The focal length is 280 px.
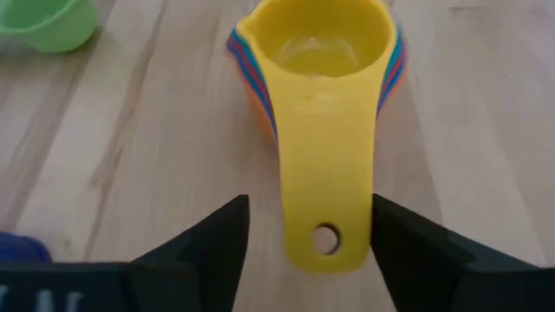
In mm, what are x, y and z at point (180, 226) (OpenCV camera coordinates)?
(-53, 38, 151)

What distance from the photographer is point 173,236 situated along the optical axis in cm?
14.9

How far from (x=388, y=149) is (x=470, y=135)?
0.172ft

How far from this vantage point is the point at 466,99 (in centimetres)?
18.3

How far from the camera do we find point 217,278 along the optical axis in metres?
0.07

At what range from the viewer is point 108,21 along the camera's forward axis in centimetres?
22.7

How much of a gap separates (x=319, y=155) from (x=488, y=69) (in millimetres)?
174

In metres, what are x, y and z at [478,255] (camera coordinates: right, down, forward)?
(0.044, 0.021, 0.060)

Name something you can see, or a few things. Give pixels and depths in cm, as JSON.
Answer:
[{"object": "yellow cup", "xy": [325, 52], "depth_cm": 14.9}]

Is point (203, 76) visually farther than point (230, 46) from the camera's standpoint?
Yes

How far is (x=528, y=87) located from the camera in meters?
0.19

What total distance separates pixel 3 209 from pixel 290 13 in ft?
0.63

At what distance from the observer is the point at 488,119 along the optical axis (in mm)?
176

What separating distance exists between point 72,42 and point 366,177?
8.87 inches

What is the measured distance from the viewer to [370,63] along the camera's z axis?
13.2 centimetres

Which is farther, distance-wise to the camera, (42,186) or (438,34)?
(438,34)

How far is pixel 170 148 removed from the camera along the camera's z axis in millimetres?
173

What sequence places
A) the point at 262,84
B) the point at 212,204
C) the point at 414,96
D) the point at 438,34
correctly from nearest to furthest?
the point at 262,84
the point at 212,204
the point at 414,96
the point at 438,34
